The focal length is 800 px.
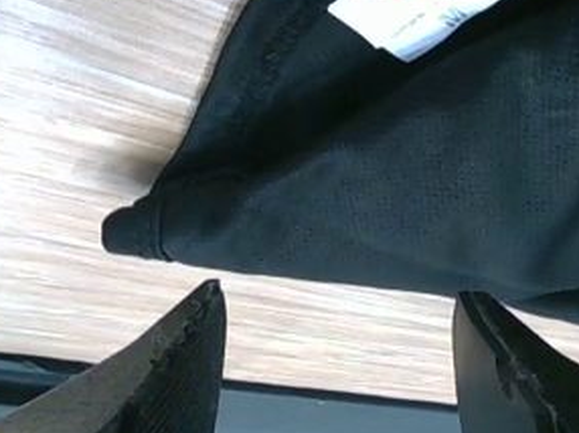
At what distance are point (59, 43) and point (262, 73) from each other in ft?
0.125

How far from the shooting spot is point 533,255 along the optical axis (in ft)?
0.607

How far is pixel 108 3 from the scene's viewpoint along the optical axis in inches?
5.69

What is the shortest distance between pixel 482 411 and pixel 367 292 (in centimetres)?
14.0

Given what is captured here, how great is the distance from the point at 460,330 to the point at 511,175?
0.044 m

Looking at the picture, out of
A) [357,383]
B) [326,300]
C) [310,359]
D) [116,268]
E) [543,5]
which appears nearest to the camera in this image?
[543,5]

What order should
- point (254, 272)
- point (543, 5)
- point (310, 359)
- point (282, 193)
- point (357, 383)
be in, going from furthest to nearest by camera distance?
point (357, 383), point (310, 359), point (254, 272), point (282, 193), point (543, 5)

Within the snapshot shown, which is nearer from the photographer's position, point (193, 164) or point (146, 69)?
point (146, 69)

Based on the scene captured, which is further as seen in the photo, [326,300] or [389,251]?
[326,300]

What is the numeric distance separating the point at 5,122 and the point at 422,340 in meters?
0.174

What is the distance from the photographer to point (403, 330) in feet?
0.922

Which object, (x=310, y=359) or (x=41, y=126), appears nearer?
(x=41, y=126)

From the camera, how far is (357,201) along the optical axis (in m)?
0.167

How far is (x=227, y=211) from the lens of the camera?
0.563ft

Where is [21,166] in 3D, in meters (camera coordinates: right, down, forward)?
(-0.059, -0.011, 0.183)

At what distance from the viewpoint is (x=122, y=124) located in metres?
0.173

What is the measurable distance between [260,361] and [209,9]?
0.560 feet

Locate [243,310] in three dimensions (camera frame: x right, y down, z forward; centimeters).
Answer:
(-1.4, 3.0, 25.5)

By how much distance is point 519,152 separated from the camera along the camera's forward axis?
0.157 metres

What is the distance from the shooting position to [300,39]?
0.151 m

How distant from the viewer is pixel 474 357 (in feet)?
0.390

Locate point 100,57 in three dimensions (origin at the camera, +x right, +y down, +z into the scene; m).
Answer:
(-0.036, -0.031, 0.156)
